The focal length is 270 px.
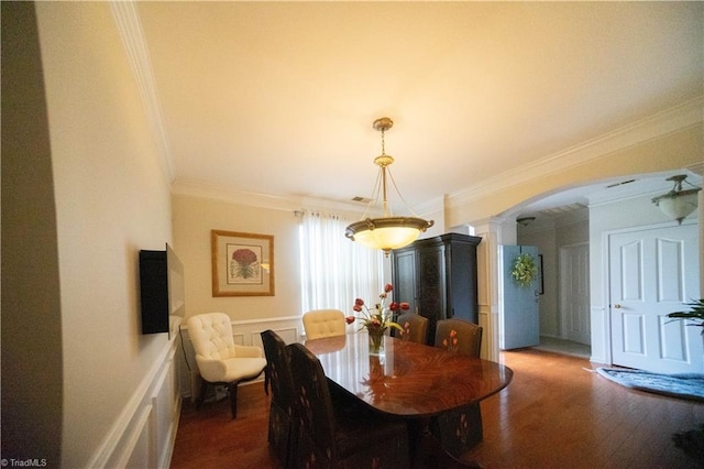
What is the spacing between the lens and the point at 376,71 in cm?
160

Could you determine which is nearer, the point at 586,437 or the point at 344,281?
the point at 586,437

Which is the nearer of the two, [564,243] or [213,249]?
[213,249]

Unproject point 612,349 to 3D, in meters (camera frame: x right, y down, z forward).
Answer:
(3.86, 1.70, 4.06)

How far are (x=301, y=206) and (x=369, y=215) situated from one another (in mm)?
1195

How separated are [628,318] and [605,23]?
4390 mm

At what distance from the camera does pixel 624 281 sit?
400cm

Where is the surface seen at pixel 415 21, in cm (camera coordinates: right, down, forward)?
(30, -101, 130)

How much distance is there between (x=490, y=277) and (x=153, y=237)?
12.3 ft

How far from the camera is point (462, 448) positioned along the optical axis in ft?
6.70

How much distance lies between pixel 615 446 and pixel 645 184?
3516 mm

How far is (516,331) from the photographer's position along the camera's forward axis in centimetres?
514

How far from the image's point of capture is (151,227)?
187 centimetres

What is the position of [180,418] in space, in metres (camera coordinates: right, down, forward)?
(-1.67, 1.80, 2.68)

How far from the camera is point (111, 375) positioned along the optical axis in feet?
3.12

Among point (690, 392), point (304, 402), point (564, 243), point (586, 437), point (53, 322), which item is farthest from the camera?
point (564, 243)

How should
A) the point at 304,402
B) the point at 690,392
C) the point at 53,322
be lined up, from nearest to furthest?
1. the point at 53,322
2. the point at 304,402
3. the point at 690,392

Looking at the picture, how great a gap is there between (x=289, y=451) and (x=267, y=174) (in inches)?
103

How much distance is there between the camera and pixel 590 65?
5.18ft

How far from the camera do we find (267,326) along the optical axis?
3.74 metres

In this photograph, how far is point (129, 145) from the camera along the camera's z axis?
1.37 m

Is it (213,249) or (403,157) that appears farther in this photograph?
(213,249)

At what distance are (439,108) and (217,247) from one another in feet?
9.89
